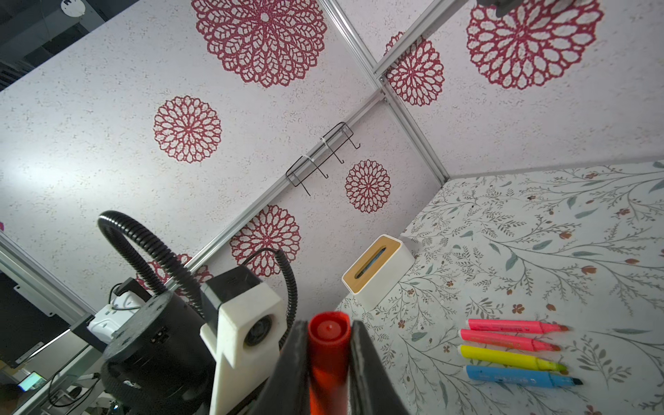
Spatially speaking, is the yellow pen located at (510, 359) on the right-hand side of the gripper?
Yes.
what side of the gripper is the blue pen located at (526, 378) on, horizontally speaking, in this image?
Right.
